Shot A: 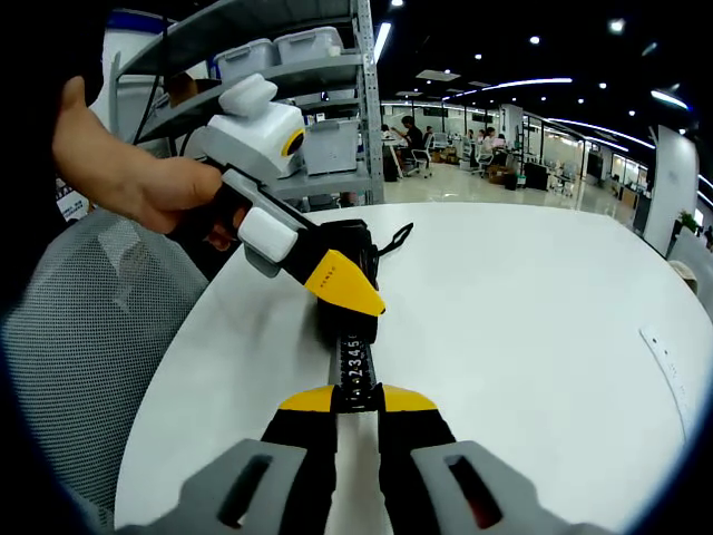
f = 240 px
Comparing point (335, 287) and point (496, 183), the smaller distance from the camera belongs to point (335, 287).
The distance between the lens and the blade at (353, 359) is 136 millimeters.
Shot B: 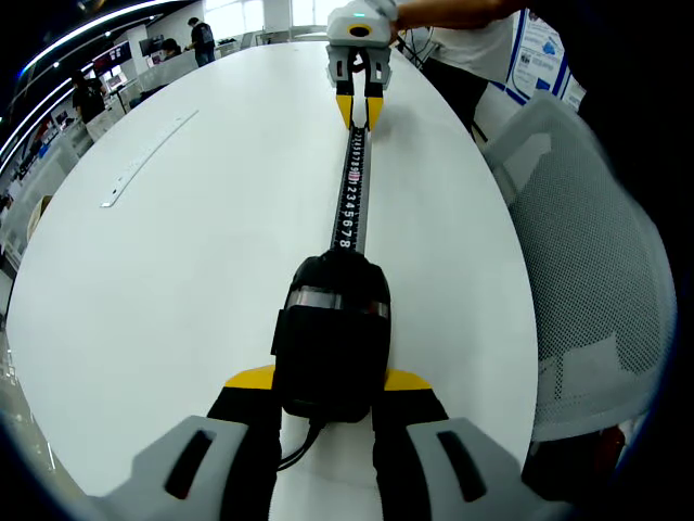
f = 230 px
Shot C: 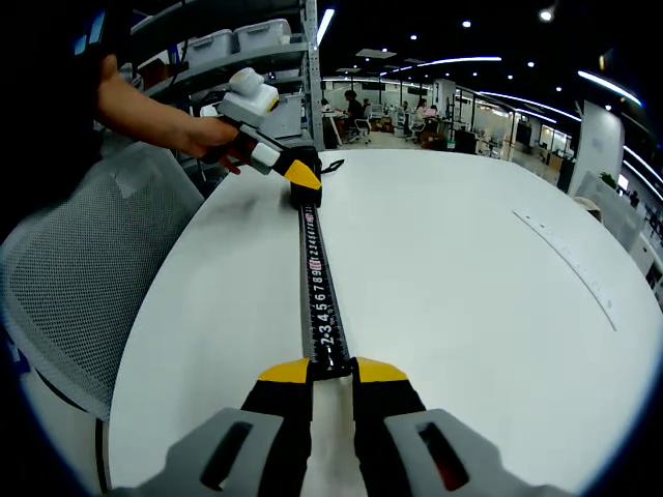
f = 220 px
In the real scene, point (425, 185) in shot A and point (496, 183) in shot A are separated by 1612 millimeters, point to point.
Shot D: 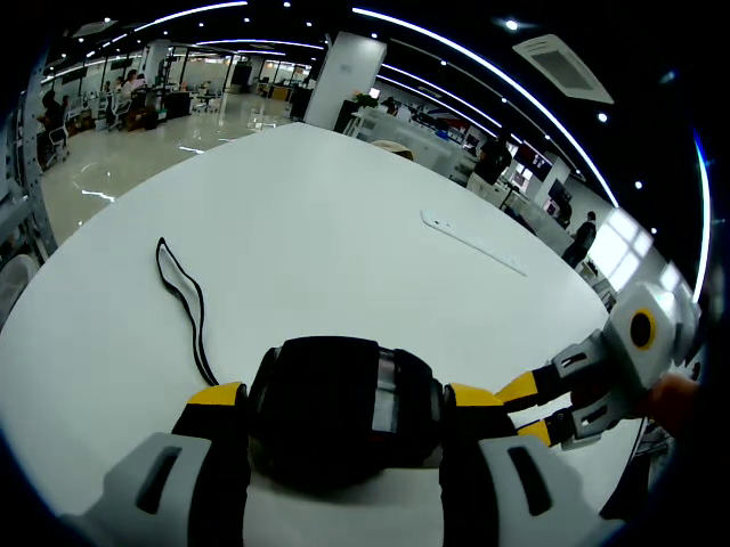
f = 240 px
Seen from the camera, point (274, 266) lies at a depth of 213 millimeters.
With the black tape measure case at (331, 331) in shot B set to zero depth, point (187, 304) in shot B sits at 80 millimeters.
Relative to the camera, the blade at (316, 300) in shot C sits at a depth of 162 millimeters.
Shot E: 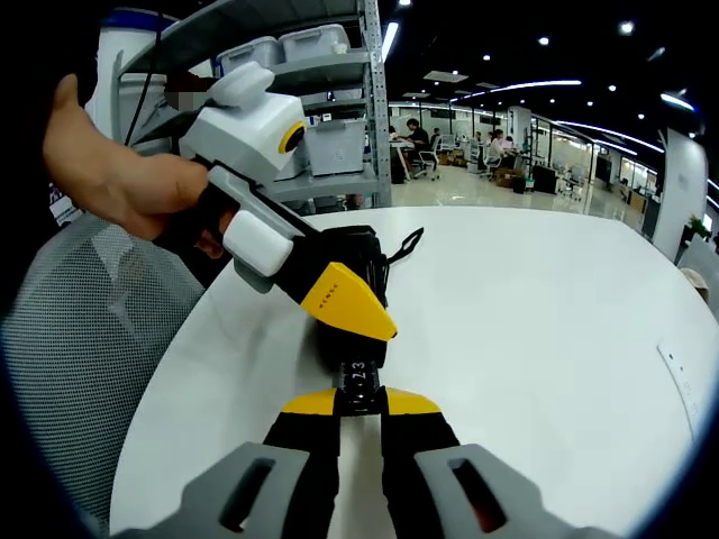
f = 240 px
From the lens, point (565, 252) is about 287 millimeters away.
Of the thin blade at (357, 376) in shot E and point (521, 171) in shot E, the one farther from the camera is point (521, 171) in shot E.
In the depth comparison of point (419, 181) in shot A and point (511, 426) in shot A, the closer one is point (511, 426) in shot A.
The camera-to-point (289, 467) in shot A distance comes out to 47 millimeters.
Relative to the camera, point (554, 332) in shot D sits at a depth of 338 millimeters.
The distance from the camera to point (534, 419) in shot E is 110 millimeters.
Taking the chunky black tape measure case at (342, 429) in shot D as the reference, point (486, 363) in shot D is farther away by 155 millimeters.
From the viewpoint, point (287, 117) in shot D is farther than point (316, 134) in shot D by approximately 3343 millimeters.
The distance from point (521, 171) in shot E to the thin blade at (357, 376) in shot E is 5138 millimeters.
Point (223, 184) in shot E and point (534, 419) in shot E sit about 247 millimeters from each other.
